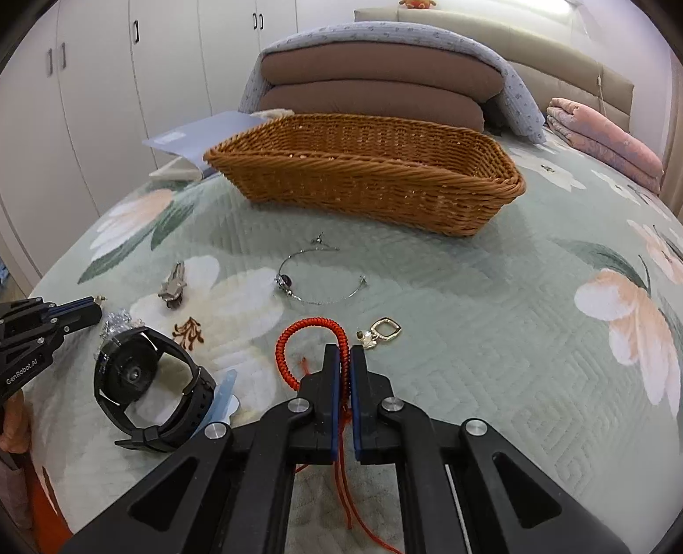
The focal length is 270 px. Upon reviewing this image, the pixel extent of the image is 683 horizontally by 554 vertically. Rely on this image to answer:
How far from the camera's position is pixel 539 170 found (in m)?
0.37

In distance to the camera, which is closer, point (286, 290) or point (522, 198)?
point (286, 290)

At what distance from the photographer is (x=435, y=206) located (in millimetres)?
188

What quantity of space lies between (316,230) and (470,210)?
12.4 cm

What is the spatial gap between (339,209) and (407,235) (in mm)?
66

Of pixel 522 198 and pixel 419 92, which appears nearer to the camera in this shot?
pixel 522 198

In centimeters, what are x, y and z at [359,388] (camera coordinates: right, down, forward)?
(0.6, 3.8, 8.6)

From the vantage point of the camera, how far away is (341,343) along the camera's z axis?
129 mm

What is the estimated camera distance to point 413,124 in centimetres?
28.9

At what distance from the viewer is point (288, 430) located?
66 mm

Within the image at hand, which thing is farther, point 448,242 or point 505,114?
point 505,114

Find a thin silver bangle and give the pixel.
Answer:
[320, 279]

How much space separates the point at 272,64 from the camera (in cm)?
54.2

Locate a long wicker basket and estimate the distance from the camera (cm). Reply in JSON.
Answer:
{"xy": [367, 180], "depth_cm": 18.8}

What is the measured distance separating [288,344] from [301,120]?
12.50 inches

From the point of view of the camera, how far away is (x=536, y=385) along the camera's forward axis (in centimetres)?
11.3

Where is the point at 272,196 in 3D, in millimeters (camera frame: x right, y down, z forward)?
(-67, -79, 247)

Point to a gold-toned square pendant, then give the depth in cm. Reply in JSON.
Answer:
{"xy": [385, 334], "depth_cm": 14.8}

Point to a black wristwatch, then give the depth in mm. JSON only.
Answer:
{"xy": [142, 381], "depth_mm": 116}

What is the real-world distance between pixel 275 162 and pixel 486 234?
0.19 m

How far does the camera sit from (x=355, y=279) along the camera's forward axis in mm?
180

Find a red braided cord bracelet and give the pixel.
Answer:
[300, 337]
